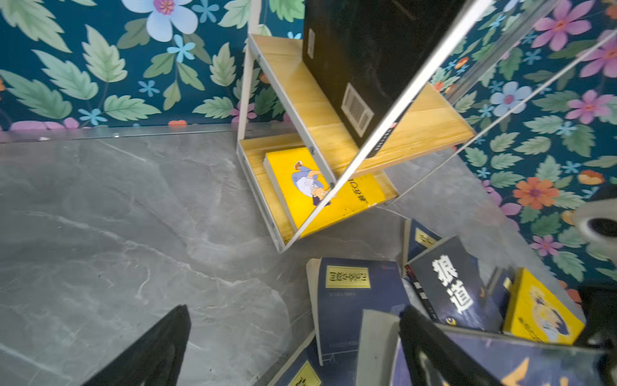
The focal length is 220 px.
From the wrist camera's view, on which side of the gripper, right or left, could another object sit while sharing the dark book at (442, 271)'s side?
right
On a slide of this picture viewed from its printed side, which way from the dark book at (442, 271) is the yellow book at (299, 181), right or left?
left
